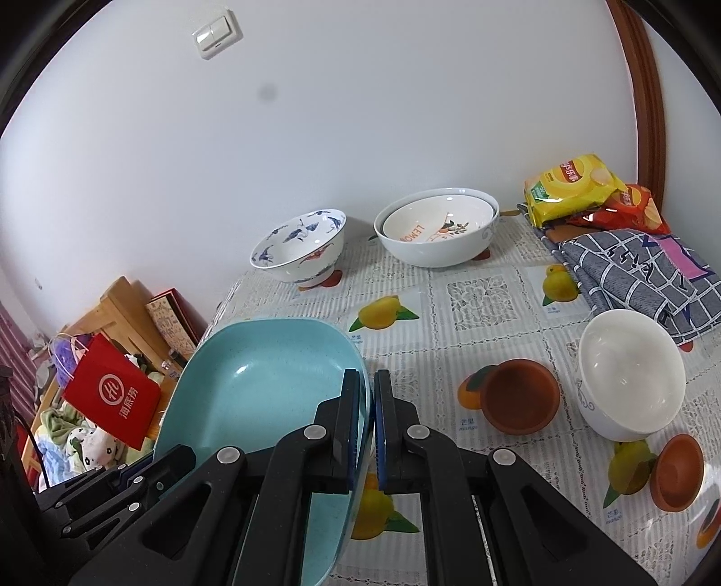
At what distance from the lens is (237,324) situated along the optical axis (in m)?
0.164

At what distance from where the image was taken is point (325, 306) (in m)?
0.413

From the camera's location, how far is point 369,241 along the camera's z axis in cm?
52.1

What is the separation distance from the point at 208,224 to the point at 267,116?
288mm

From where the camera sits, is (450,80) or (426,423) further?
(450,80)

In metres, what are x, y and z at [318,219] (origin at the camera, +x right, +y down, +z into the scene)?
(-0.092, -0.167, 0.507)

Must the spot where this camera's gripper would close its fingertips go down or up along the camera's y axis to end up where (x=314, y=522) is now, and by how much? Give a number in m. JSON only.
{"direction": "down", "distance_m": 0.070}

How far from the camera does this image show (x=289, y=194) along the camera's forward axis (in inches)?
19.61

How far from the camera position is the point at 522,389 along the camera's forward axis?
0.214 metres

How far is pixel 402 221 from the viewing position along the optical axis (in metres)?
0.459

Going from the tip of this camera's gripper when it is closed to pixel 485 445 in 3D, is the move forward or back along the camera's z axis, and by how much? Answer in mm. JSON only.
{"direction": "forward", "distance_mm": 73}

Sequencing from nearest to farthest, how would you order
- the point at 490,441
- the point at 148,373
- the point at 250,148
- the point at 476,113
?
the point at 490,441, the point at 476,113, the point at 250,148, the point at 148,373

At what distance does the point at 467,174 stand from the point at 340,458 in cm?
50.4

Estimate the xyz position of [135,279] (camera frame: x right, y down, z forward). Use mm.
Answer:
(-756, -90, 672)

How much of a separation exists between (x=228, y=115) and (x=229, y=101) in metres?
0.030

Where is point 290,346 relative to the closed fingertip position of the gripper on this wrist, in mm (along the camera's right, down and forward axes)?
(-46, -13, 29)

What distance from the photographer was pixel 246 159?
0.452 metres

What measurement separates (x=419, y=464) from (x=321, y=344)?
0.302ft

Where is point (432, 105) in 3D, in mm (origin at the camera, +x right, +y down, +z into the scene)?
(110, -339, 367)

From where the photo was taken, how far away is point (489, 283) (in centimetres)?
33.1

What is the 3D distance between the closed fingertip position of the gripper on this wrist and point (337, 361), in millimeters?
25

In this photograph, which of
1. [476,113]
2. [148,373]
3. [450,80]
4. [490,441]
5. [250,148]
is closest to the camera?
[490,441]

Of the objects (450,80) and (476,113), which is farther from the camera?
(476,113)

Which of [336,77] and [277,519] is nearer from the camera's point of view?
[277,519]

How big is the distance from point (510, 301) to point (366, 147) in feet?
1.142

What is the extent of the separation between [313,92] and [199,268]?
515 mm

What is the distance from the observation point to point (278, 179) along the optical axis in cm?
47.9
